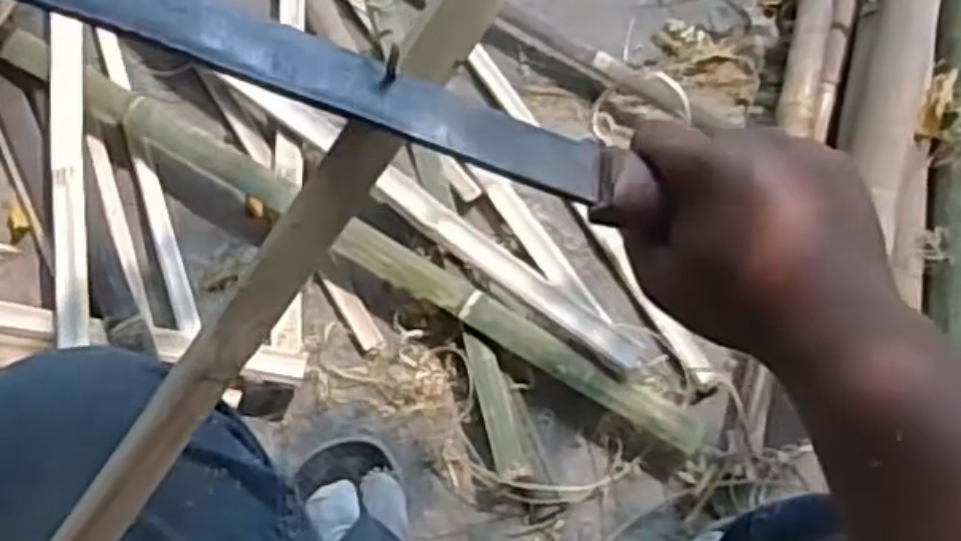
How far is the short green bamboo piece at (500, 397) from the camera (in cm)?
81.9
